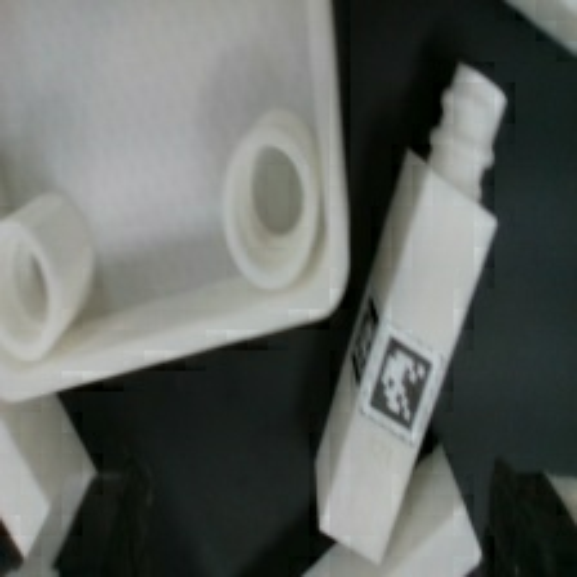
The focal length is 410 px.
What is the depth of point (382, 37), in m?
0.17
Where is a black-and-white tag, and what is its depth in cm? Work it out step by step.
Pixel: (400, 379)
Edge pixels: (364, 371), (435, 394)
Span in pixels = sqrt((435 - 364)**2 + (394 - 371)**2) = 75 px
True span ~ 3.0 cm
Depth = focal length * true span / span in pixels = 410 * 3.0 / 75 = 16.4 cm
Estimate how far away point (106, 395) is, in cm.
20.2
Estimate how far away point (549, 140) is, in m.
0.18
